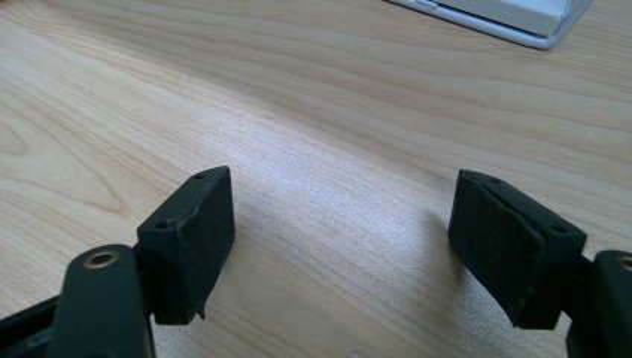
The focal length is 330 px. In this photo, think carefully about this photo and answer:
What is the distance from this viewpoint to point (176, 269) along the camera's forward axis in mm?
63

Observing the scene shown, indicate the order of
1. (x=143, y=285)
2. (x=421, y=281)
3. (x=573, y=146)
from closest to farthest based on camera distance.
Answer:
(x=143, y=285) → (x=421, y=281) → (x=573, y=146)

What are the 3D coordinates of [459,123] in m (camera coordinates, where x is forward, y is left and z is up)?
(0.126, -0.056, 0.022)

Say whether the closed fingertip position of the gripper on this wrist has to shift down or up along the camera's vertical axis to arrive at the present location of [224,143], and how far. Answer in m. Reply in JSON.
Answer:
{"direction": "up", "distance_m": 0.020}

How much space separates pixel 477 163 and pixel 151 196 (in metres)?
0.12

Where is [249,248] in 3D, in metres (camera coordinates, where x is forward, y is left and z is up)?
(0.102, 0.021, -0.022)

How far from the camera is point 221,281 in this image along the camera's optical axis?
0.10 meters

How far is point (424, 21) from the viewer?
0.508 feet

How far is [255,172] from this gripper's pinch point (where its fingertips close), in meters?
0.03

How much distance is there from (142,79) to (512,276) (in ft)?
0.48

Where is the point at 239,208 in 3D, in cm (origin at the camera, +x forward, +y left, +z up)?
(10.9, 2.6, -1.0)

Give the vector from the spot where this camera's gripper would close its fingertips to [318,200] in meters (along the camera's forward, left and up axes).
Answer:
(-0.002, 0.008, -0.001)

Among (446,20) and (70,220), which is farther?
(446,20)

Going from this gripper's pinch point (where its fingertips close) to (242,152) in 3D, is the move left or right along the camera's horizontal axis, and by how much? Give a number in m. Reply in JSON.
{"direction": "left", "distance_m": 0.036}

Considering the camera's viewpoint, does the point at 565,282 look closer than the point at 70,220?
Yes

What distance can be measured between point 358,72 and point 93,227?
0.12 m

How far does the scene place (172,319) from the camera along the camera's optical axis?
0.218 ft

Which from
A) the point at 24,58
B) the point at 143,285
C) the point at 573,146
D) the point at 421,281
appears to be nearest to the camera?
the point at 143,285

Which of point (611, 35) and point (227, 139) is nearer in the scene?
point (227, 139)

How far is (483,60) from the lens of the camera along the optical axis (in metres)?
0.14

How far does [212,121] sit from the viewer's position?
0.13 m

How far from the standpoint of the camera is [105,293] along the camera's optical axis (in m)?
0.05

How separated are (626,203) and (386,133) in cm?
8.4

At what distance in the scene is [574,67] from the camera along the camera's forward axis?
0.461ft

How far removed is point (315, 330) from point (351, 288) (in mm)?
16

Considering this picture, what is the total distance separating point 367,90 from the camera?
13.4 centimetres
